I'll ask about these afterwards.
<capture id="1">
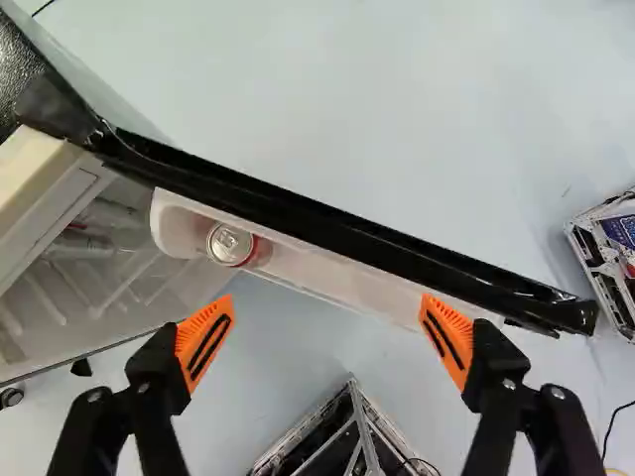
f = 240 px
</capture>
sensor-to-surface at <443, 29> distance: 110 cm
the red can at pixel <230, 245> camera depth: 28 cm
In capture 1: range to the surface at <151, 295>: 72 cm
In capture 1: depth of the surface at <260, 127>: 105 cm
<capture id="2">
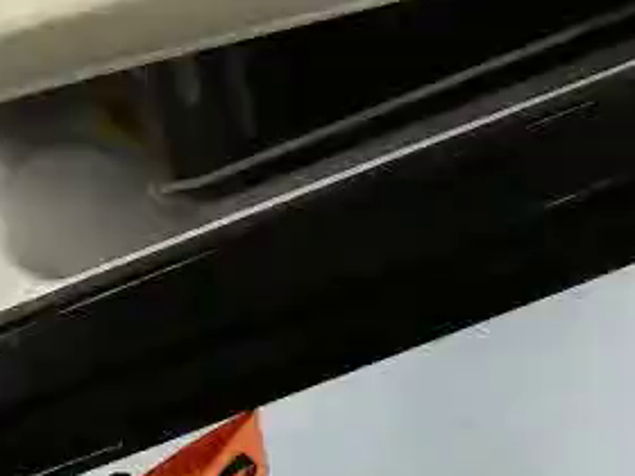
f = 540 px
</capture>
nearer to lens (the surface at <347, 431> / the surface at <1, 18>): the surface at <1, 18>
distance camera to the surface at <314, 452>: 91 cm
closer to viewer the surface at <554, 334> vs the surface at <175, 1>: the surface at <175, 1>
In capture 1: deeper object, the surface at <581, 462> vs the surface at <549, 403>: the surface at <549, 403>
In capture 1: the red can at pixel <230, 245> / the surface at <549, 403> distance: 28 cm
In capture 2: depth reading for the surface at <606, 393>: 79 cm
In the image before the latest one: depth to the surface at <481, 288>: 21 cm
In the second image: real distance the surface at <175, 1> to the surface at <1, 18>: 3 cm
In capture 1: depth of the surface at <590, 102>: 109 cm
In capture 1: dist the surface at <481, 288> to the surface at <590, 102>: 164 cm
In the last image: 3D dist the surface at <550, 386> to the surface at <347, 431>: 35 cm
